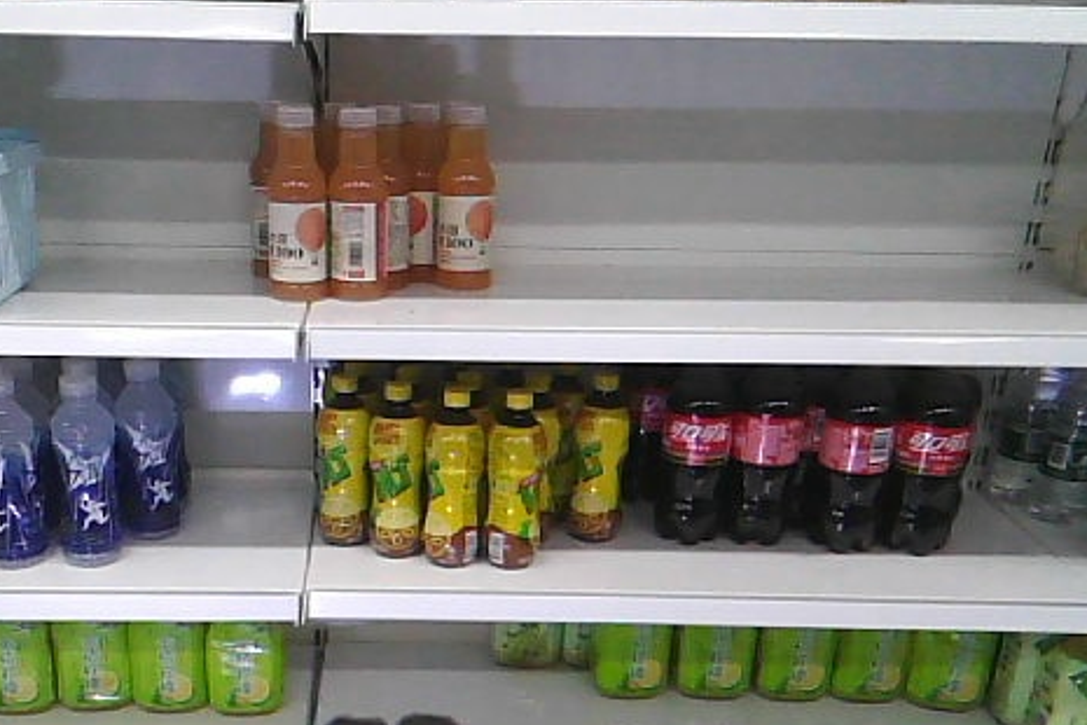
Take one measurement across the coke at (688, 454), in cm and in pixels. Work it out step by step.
Actual size ≈ 7.0 cm
Opposite edges: (665, 452), (726, 458)
Size in pixels = √((726 − 665)² + (458 − 452)²) = 61 px
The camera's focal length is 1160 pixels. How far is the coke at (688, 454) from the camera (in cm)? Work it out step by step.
Depth = focal length × actual size ÷ size in pixels = 1160 × 7.0 ÷ 61 = 133.1 cm
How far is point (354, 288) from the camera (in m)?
1.262
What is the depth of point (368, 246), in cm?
124.5
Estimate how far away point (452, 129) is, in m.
1.281
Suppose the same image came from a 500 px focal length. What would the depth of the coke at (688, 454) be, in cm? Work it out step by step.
Depth = focal length × actual size ÷ size in pixels = 500 × 7.0 ÷ 61 = 57.4 cm
